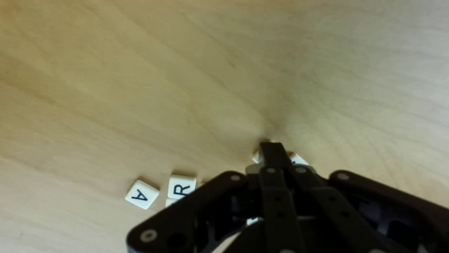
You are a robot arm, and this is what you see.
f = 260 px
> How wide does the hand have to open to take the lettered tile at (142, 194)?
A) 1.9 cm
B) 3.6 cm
A) 1.9 cm
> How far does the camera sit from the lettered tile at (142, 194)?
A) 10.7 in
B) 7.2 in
B) 7.2 in
